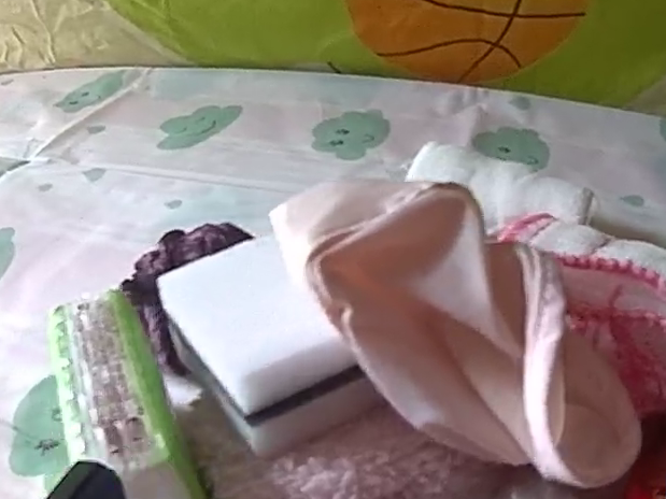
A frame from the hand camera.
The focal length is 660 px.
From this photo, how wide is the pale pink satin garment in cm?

5.1 centimetres

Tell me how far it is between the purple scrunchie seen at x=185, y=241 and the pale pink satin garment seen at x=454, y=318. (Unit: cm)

11.6 centimetres

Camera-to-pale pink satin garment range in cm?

14.6 centimetres

